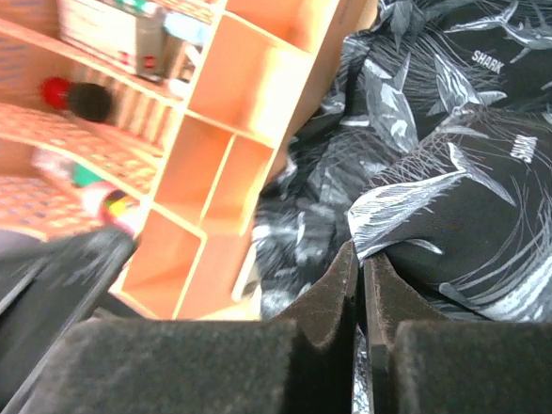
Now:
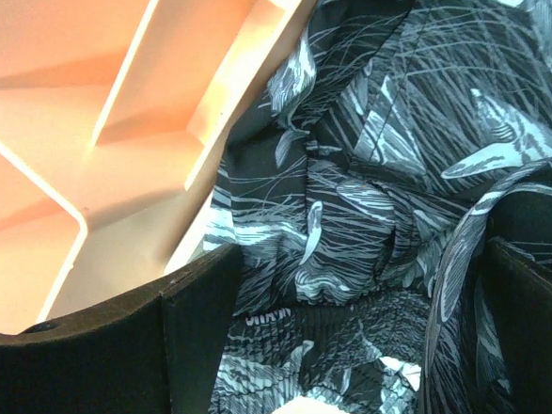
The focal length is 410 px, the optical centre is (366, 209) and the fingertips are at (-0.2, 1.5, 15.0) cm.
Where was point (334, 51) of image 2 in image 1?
[299, 160]
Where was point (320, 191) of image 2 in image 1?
[302, 207]
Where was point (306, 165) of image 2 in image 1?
[295, 199]
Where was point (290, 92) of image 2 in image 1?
[285, 176]
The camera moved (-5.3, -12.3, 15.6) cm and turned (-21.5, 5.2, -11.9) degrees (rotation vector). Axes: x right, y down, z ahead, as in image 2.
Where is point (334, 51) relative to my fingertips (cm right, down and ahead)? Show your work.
Same point in image 1: (299, 160)
Lens distortion: small
With the camera's turn undone = (299, 160) rotated by (21.5, -5.2, 11.9) degrees = (279, -34)
Shift in y = -34 - 51 = -85 px
Pixels from centre = -34 - 209 = -243 px
Depth = (focal length * move down - pixels from centre * move ahead) / shift = (410 * (-12.3) - (-243) * 15.6) / (-85) = (-5043 - (-3790.8)) / (-85) = -1252.2 / (-85) = 14.7 cm
Right of the camera = (x - centre x) * depth / focal length = (334 - 366) * 14.7 / 410 = -1.1 cm
Down from the camera = (y - centre y) * depth / focal length = (51 - 209) * 14.7 / 410 = -5.7 cm
Offset = (right, down, depth) - fingertips = (-1.1, -5.7, 14.7) - (-0.2, 1.5, 15.0) = (-0.9, -7.2, -0.3) cm
Between the fingers? no
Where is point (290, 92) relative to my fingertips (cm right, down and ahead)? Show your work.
Same point in image 1: (285, 176)
Lens distortion: small
With the camera's turn undone = (285, 176) rotated by (21.5, -5.2, 11.9) degrees = (261, -17)
Shift in y = -17 - 92 = -109 px
Pixels from centre = -17 - 209 = -226 px
Depth = (focal length * move down - pixels from centre * move ahead) / shift = (410 * (-12.3) - (-226) * 15.6) / (-109) = (-5043 - (-3525.6)) / (-109) = -1517.4 / (-109) = 13.9 cm
Right of the camera = (x - centre x) * depth / focal length = (290 - 366) * 13.9 / 410 = -2.6 cm
Down from the camera = (y - centre y) * depth / focal length = (92 - 209) * 13.9 / 410 = -4.0 cm
Offset = (right, down, depth) - fingertips = (-2.6, -4.0, 13.9) - (-0.2, 1.5, 15.0) = (-2.4, -5.5, -1.1) cm
Between the fingers? no
